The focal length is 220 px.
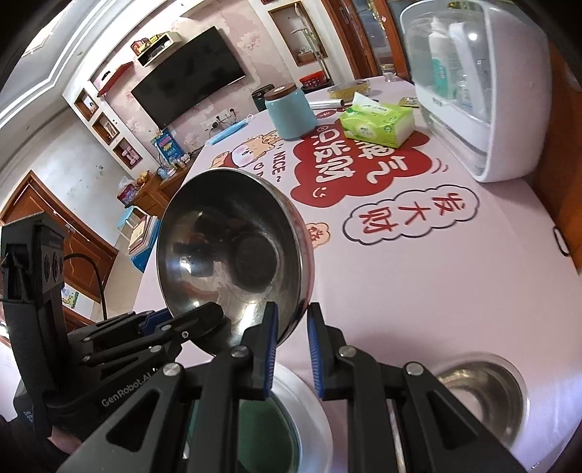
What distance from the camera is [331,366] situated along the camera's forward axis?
7.3 cm

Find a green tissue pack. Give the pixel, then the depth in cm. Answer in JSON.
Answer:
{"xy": [378, 121], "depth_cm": 34.9}

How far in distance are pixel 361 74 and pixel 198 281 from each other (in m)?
1.632

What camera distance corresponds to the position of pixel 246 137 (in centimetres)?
68.8

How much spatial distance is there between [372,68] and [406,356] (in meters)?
1.412

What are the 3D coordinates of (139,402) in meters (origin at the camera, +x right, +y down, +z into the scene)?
(-0.049, 0.048, 0.046)

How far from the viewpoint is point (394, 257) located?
26.2cm

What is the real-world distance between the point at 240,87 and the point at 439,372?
7.614ft

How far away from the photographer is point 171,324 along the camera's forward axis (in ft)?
0.414

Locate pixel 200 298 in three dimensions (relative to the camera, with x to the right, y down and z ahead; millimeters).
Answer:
(-73, 38, 163)

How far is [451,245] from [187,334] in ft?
0.984

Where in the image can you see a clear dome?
(483, 91)

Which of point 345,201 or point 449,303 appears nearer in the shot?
point 449,303

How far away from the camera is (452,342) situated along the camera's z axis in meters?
0.178

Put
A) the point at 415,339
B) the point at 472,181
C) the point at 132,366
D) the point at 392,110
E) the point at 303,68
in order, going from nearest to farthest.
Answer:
the point at 132,366 → the point at 415,339 → the point at 472,181 → the point at 392,110 → the point at 303,68

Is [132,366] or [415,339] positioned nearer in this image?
[132,366]

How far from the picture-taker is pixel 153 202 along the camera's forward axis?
2.103 m

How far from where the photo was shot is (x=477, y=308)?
0.181 m

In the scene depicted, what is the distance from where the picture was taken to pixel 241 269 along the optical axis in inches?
6.66
